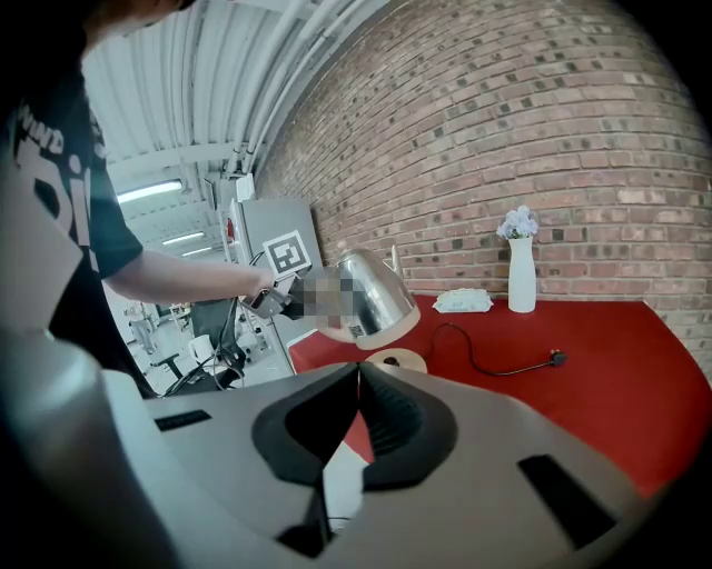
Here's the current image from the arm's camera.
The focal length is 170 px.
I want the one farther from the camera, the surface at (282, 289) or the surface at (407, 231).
the surface at (407, 231)
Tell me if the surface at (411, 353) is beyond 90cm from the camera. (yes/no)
no
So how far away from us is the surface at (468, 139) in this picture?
44.9cm
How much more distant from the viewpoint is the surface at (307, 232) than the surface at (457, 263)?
59.7cm
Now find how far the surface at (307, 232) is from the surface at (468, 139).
114.5cm
